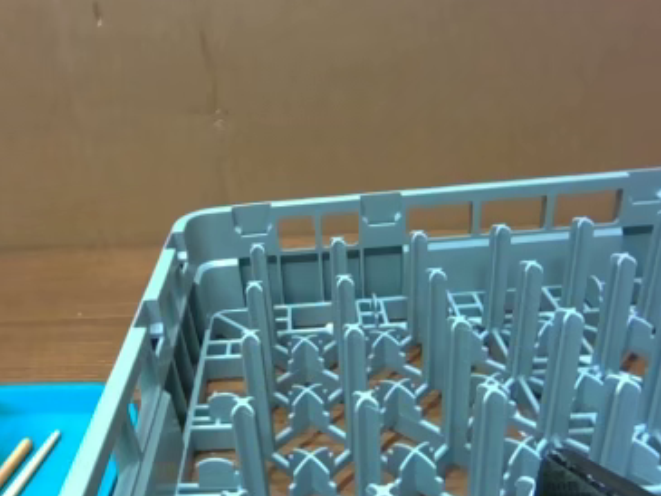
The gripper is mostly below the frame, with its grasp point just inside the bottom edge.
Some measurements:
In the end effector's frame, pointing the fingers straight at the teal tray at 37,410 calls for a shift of 0.15 m left and 0.19 m down.
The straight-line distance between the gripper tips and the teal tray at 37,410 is 0.35 m.
